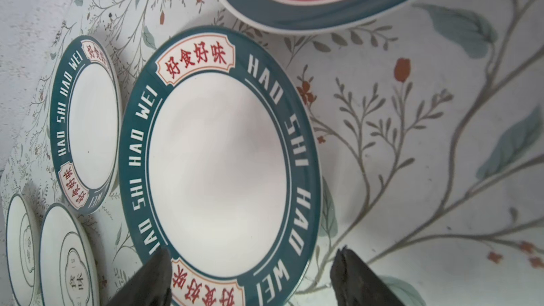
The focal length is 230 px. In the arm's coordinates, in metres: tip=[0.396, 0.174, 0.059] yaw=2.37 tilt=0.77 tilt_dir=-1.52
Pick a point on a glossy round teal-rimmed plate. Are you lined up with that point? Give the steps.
Glossy round teal-rimmed plate: pixel (221, 175)
Going straight down, the gripper lands at: (292, 236)
Error right in the picture ≈ -0.063 m
Error up in the picture ≈ 0.024 m
Picture right, in the arm's axes = (cos(yaw), sin(yaw)) = (cos(2.37), sin(2.37)) = (-0.717, 0.697)
Picture up, in the arm's axes = (-sin(yaw), cos(yaw)) = (-0.697, -0.717)
Move = error right · picture right + error up · picture up = -0.063 · (-0.717, 0.697) + 0.024 · (-0.697, -0.717) = (0.028, -0.061) m
Target = tip + move = (0.396, 0.174) + (0.028, -0.061) = (0.424, 0.113) m
Distance to move = √(0.028² + (-0.061)²) = 0.067 m
Lined up (within 0.02 m)? 0.067 ≥ 0.02, so no
